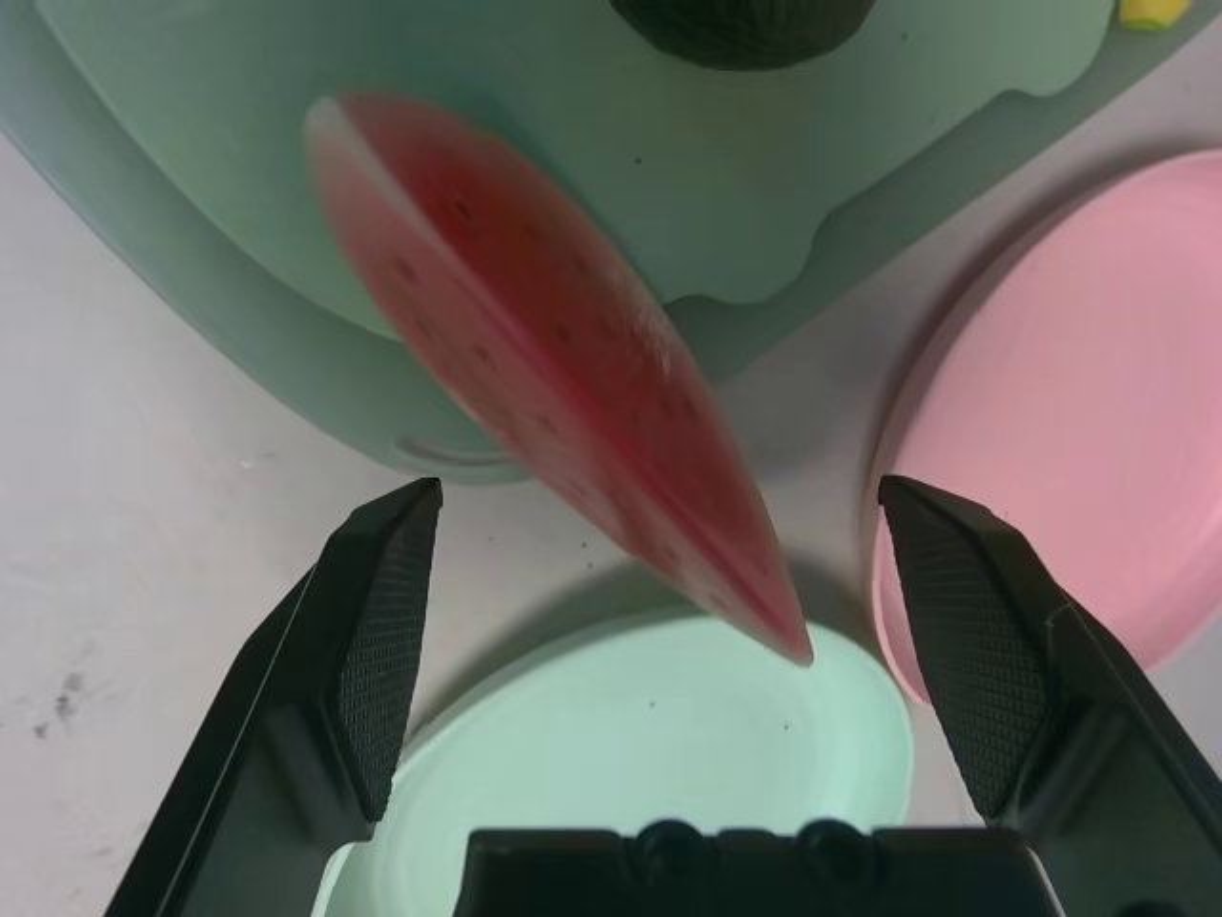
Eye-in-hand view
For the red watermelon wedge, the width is 4 centimetres.
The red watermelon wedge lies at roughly 11 centimetres from the camera.
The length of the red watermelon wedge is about 12 centimetres.
